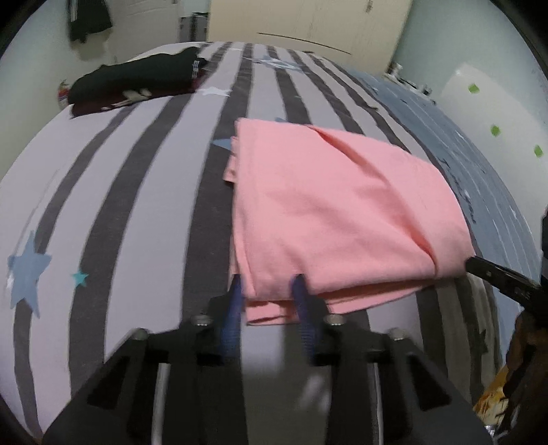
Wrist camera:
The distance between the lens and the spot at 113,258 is 13.6 cm.
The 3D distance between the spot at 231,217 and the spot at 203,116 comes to 18.5 cm.
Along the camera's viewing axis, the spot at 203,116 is 26.5 cm out.
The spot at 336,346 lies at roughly 6.4 cm from the camera.
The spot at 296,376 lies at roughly 11.1 cm from the camera.
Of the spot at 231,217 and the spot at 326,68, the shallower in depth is the spot at 231,217.
